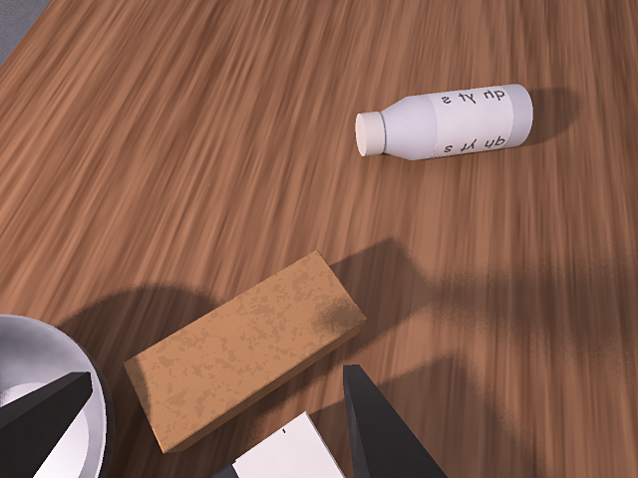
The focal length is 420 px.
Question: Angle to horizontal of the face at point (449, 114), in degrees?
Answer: 21 degrees

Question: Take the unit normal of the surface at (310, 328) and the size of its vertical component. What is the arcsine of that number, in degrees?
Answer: 90 degrees

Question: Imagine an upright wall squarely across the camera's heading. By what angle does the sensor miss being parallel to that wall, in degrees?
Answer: 65 degrees

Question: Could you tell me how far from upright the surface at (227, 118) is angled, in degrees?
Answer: 90 degrees

